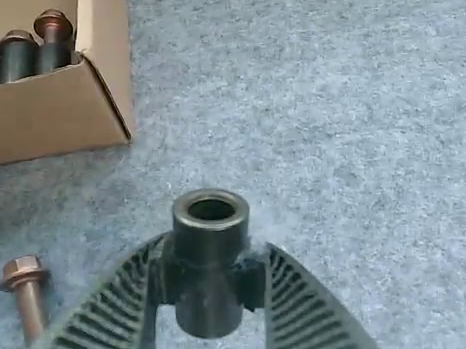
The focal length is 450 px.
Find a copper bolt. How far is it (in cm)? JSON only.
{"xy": [52, 25], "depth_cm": 25.1}
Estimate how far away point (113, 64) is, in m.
0.214
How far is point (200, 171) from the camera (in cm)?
22.2
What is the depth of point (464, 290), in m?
0.189
